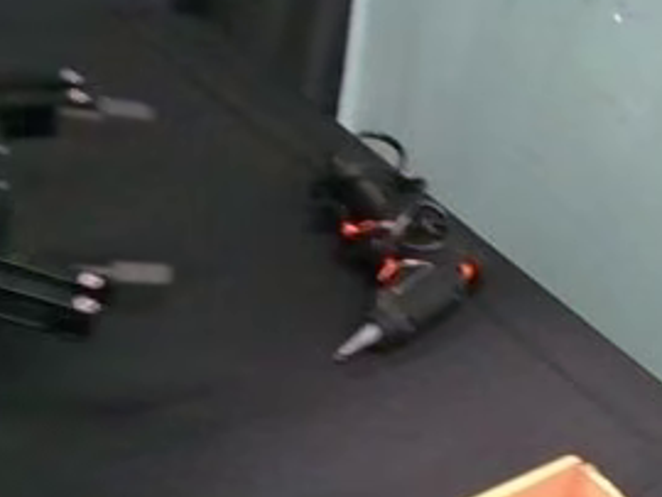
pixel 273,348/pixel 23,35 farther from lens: pixel 23,35
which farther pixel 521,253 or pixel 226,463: pixel 521,253
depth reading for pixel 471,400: 17.9 inches
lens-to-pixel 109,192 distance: 22.1 inches
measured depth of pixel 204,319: 18.7 inches
